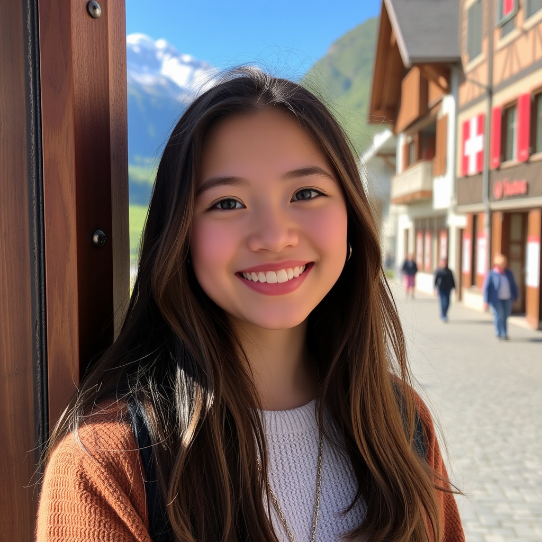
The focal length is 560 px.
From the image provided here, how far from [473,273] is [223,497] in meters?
16.5

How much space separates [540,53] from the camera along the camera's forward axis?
1182 centimetres

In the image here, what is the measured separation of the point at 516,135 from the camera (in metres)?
13.0

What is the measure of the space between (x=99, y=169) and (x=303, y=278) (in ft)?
1.78

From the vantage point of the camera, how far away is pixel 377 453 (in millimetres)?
1454

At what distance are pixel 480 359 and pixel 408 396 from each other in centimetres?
788

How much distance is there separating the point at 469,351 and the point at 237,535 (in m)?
9.07

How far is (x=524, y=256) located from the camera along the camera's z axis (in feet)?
46.3

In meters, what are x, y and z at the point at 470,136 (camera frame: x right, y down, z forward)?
(5.64, -3.80, 15.88)

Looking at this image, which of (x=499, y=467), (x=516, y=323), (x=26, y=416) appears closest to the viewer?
(x=26, y=416)

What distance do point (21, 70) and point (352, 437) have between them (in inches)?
46.3

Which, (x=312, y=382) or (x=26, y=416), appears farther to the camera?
(x=312, y=382)

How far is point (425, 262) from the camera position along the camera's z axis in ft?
74.9

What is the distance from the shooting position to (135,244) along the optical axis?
160 centimetres

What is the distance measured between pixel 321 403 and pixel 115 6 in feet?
3.68

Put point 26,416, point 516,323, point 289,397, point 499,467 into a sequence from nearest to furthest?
point 26,416 < point 289,397 < point 499,467 < point 516,323

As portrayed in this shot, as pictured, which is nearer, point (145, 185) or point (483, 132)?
point (145, 185)

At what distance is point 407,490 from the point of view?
4.65 feet

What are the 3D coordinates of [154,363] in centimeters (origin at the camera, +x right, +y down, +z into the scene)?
(-28, 22, 134)

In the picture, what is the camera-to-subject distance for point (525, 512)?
3826 millimetres

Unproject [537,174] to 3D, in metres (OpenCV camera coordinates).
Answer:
(5.67, -2.04, 11.94)

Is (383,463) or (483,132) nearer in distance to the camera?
(383,463)

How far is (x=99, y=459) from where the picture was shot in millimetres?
1091
